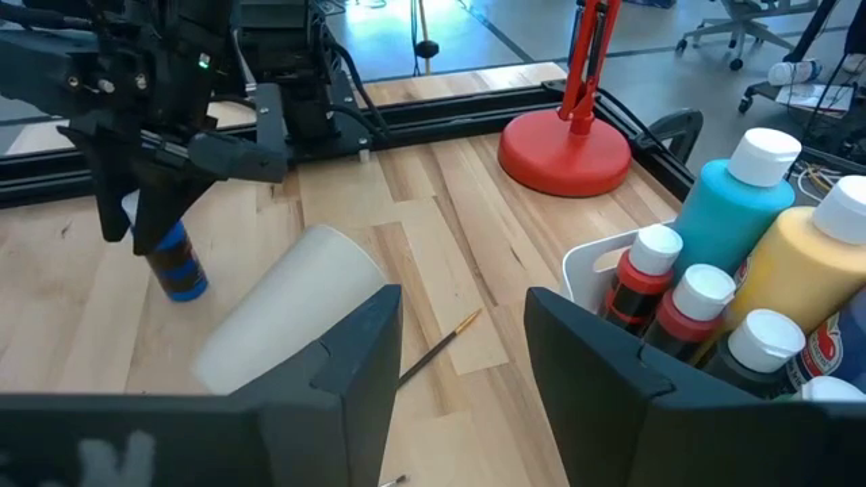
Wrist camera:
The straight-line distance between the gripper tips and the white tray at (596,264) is 9.4 in.
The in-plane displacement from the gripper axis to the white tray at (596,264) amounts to 4.4 in right and 2.8 in down.
